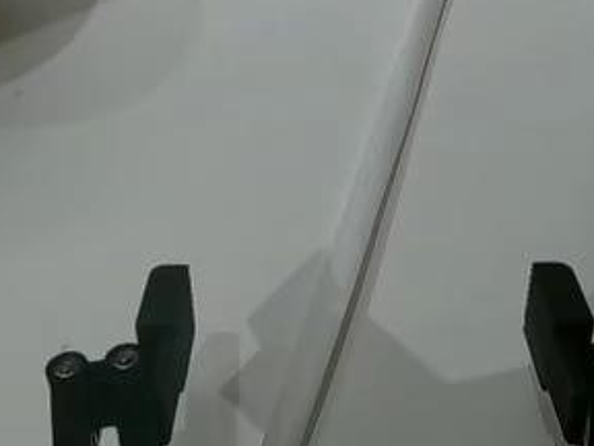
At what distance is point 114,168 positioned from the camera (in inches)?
9.19

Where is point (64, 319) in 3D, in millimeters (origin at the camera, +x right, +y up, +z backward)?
(-58, -24, -209)

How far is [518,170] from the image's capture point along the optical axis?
23.6cm

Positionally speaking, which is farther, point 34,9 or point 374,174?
point 34,9

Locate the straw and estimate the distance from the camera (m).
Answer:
(390, 110), 0.247 m

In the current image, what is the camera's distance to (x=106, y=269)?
216 millimetres

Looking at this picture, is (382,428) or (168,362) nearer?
(168,362)

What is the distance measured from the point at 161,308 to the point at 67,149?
9.3cm

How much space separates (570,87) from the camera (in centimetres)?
25.5

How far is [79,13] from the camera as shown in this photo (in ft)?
0.874

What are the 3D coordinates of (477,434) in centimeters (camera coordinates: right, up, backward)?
(4.2, -4.8, -19.3)

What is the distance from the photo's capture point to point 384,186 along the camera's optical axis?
232mm

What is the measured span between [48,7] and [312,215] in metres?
0.120

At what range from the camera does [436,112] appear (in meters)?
0.248

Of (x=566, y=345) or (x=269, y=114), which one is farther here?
(x=269, y=114)

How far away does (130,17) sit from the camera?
0.872ft

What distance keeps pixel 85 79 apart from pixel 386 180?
3.89 inches

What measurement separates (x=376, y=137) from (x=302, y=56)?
4.0cm
